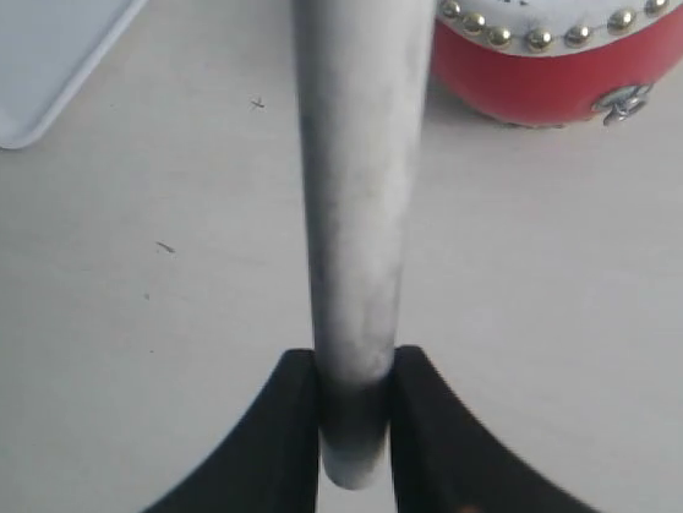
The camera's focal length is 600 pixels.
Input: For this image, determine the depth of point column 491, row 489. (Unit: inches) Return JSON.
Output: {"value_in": 2.8}
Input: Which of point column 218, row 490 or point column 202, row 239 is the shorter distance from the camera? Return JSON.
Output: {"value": "point column 218, row 490"}
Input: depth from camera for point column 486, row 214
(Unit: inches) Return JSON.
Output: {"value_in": 12.6}
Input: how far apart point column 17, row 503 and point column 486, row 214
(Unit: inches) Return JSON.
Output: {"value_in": 13.2}
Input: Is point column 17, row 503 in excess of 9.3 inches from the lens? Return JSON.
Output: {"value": true}
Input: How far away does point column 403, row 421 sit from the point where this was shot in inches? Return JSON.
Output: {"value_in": 3.8}
